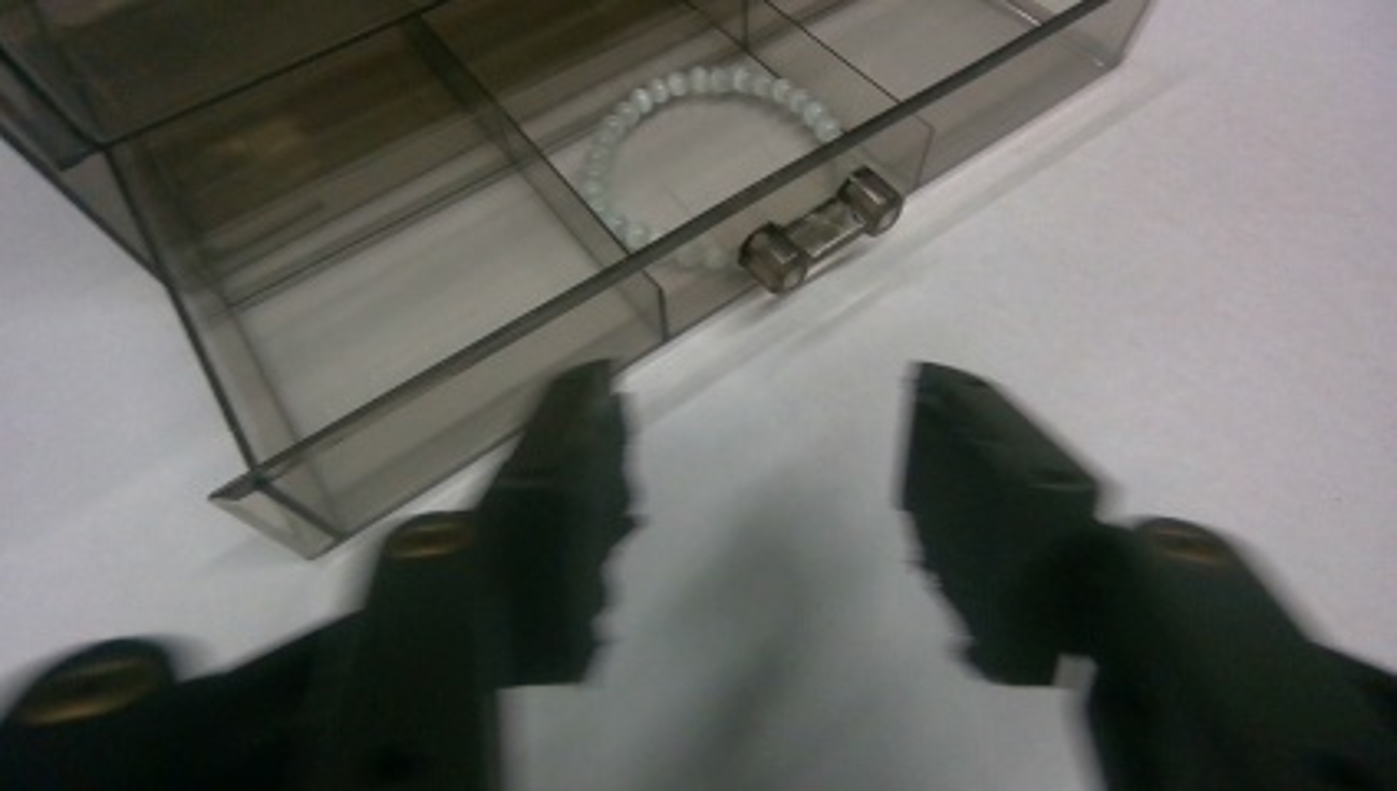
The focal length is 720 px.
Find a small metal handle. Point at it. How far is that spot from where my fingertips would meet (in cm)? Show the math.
Where the fingertips would meet: at (759, 443), depth ≈ 11.4 cm
Small metal handle: at (782, 248), depth ≈ 13.8 cm
Ahead = object depth - fingertip depth = 13.8 - 11.4 = 2.4 cm
Right of the fingertips ≈ 0.7 cm
Down from the fingertips ≈ -3.6 cm
Straight-line distance = √(ahead² + right² + down²) = √(2.4² + 0.7² + (-3.6)²) = 4.4 cm
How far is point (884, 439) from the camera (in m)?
0.138
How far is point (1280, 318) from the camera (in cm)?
14.8
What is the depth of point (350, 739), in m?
0.046
